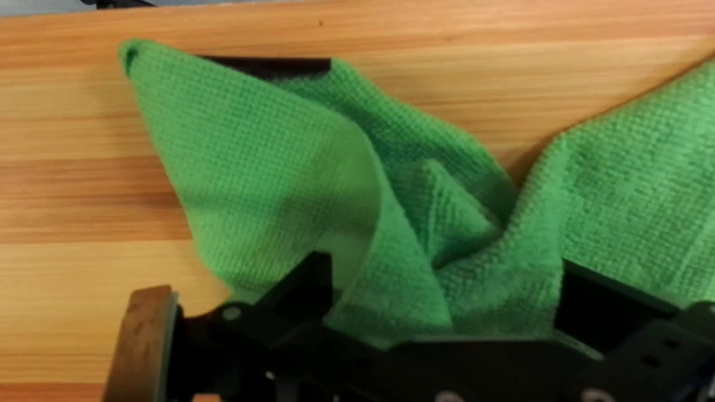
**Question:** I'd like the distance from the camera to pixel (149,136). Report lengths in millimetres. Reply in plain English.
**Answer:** That's 145 millimeters.

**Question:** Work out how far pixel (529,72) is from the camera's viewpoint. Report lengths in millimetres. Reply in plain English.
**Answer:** Its depth is about 134 millimeters.

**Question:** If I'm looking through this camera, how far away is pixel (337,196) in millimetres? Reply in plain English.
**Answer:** Approximately 137 millimeters.

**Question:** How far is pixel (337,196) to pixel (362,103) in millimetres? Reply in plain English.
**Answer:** approx 32 millimeters

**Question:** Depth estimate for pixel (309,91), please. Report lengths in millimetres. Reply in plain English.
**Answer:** Roughly 134 millimeters from the viewpoint.

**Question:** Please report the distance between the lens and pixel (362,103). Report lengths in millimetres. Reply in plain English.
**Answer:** It's 132 millimeters away.

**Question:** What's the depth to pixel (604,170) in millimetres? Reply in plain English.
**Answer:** Roughly 132 millimeters from the viewpoint.

